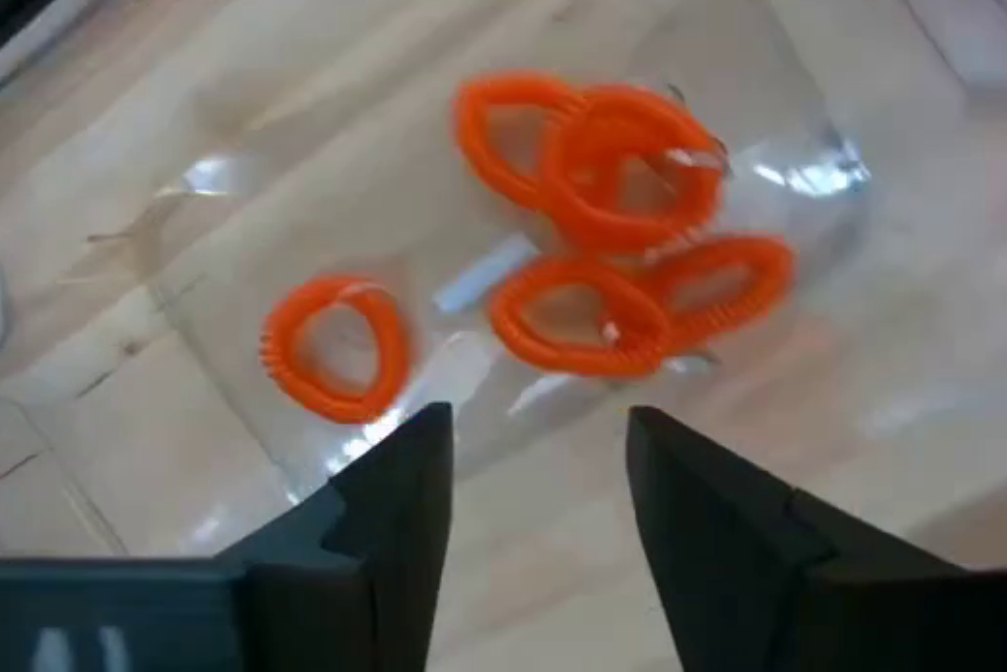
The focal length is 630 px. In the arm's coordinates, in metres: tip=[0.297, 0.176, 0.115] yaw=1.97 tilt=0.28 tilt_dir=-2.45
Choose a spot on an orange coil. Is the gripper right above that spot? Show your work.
Orange coil: at (349, 409)
Spot straight below the gripper: (551, 366)
Error right in the picture ≈ -0.071 m
Error up in the picture ≈ -0.018 m
Picture right, in the arm's axes = (cos(yaw), sin(yaw)) = (cos(1.97), sin(1.97)) = (-0.389, 0.921)
Picture up, in the arm's axes = (-sin(yaw), cos(yaw)) = (-0.921, -0.389)
Move = error right × picture right + error up × picture up = -0.071 × (-0.389, 0.921) + (-0.018) × (-0.921, -0.389) = (0.044, -0.058) m
Goal = tip + move = (0.297, 0.176) + (0.044, -0.058) = (0.341, 0.118) m
Distance to move = √(0.044² + (-0.058)²) = 0.073 m
Lined up (within 0.02 m)? 0.073 ≥ 0.02, so no
